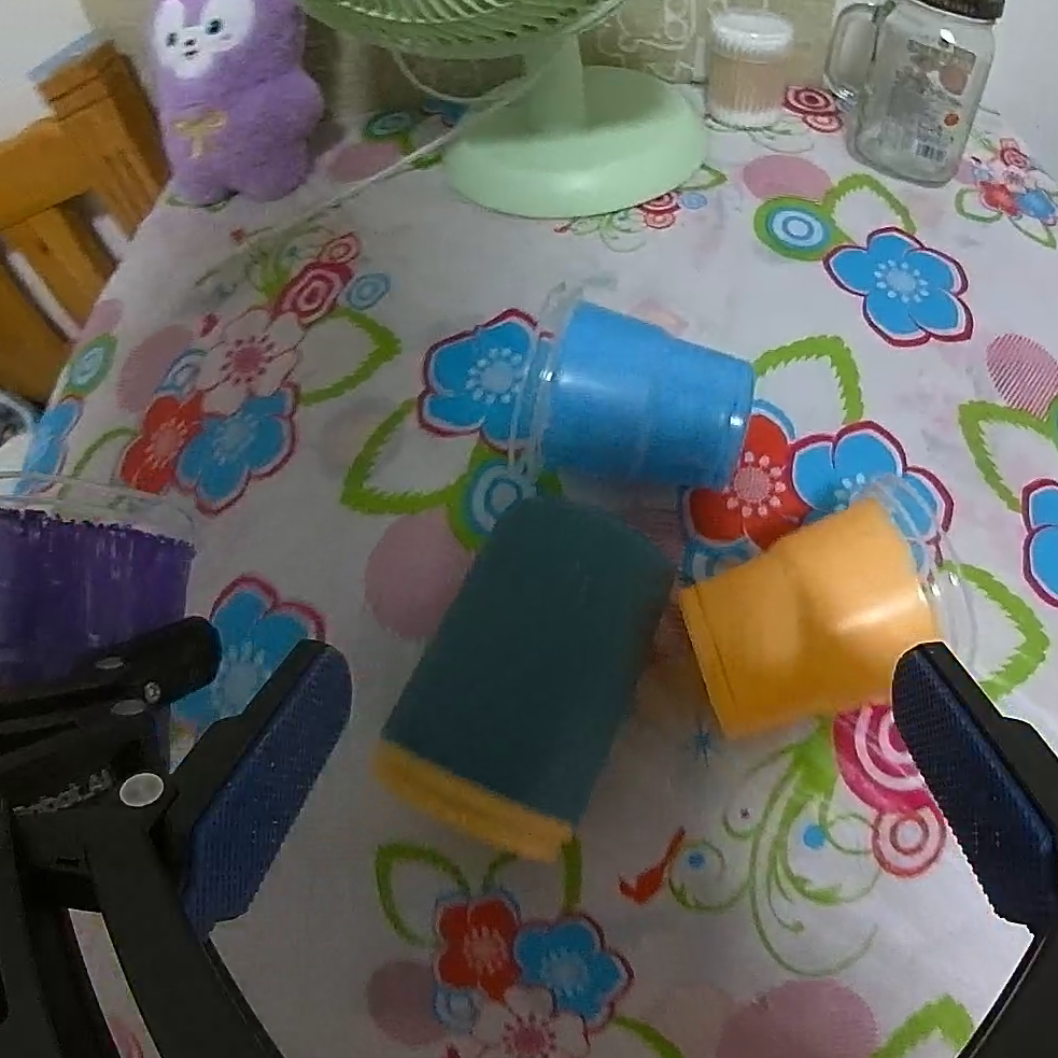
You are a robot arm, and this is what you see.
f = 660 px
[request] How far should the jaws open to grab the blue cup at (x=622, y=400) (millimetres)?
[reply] Approximately 79 mm.
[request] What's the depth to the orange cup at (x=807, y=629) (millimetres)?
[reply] Depth: 182 mm.
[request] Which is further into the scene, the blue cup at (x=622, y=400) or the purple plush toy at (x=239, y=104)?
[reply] That's the purple plush toy.
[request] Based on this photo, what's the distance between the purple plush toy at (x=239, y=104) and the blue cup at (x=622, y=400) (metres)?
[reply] 0.352 m
